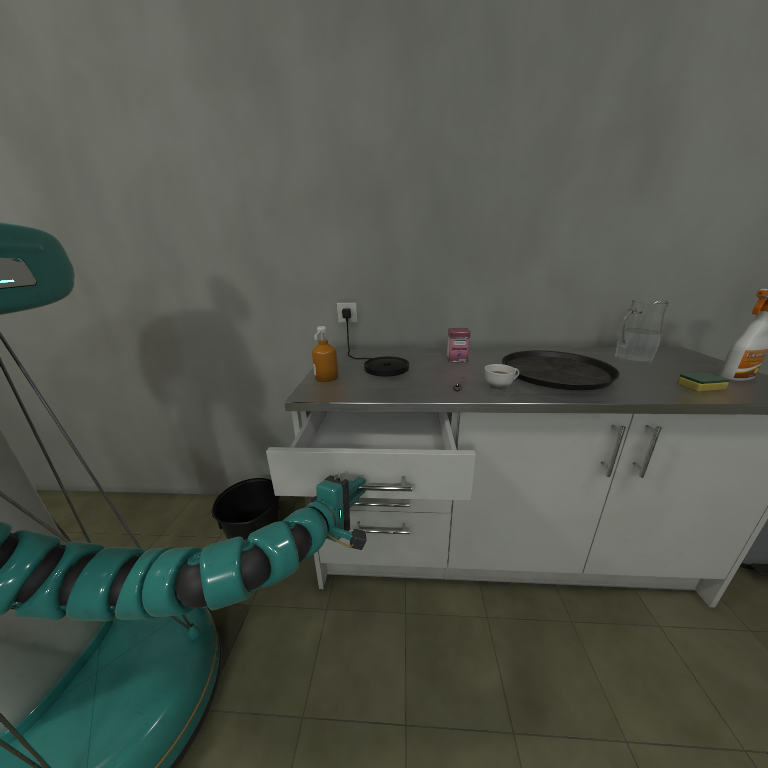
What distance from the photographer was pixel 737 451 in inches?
35.47

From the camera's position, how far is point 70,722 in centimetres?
76.1

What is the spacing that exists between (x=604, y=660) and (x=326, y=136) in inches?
79.04

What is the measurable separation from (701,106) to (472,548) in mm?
1655

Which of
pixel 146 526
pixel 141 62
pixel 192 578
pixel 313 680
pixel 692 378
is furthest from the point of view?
pixel 146 526

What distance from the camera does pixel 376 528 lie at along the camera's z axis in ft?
3.63

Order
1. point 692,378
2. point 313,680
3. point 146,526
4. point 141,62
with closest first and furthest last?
point 692,378
point 313,680
point 141,62
point 146,526

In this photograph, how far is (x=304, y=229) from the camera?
121.4 cm

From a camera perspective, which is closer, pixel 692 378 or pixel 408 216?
pixel 692 378

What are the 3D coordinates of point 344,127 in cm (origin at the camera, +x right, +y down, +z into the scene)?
(-13.8, -89.7, 108.2)

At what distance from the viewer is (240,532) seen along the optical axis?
1276 mm

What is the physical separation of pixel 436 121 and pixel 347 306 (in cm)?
70.7

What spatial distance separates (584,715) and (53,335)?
2506mm

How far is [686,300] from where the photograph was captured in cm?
122.6

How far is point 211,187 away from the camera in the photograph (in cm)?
117.9

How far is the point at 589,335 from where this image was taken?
130.1 centimetres

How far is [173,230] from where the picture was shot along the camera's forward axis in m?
1.25

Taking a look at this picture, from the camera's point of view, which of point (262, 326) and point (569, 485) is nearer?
point (569, 485)

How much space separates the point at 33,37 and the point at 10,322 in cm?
112.0

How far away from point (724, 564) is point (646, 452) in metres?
0.59

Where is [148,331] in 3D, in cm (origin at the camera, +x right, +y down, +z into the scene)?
(-108.0, -24.1, 141.9)

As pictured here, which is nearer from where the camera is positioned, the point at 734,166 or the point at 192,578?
the point at 192,578

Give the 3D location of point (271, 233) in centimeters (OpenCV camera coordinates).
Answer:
(-44.6, -59.7, 122.7)
